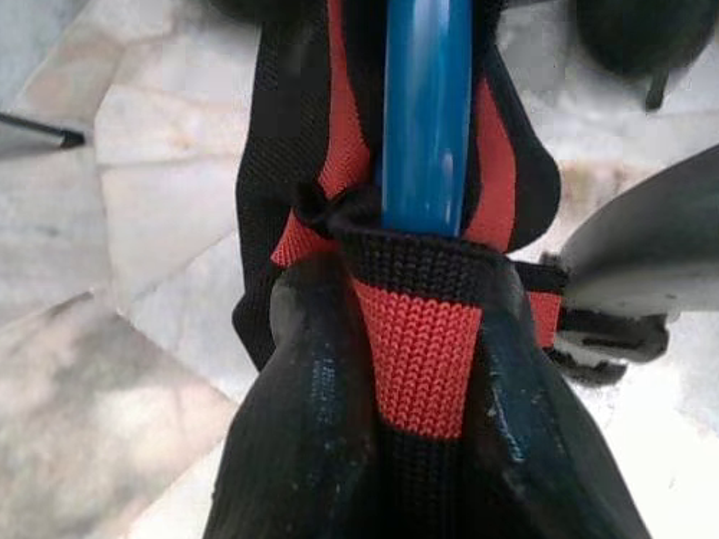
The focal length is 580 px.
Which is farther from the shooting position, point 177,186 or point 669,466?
point 177,186

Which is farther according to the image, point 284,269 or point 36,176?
point 36,176

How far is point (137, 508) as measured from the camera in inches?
27.59

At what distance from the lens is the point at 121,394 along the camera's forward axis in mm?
747

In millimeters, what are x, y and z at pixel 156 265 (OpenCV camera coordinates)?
(-287, -6, 805)

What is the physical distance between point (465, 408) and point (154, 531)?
0.75 metres

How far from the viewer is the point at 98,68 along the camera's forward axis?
35.82 inches

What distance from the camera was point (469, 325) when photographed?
0.06 meters

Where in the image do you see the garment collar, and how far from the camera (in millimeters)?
[422, 339], 58 millimeters

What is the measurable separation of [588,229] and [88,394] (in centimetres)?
65.6

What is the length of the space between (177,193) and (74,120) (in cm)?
22.1

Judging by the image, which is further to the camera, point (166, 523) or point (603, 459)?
point (166, 523)

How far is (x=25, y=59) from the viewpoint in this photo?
0.92m

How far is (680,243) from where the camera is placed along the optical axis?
0.28m

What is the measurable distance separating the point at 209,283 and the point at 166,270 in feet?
0.22

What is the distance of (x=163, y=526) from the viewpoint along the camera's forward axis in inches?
27.28

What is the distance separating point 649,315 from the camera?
369 mm

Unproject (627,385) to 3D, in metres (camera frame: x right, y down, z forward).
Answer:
(0.339, 0.148, 0.737)
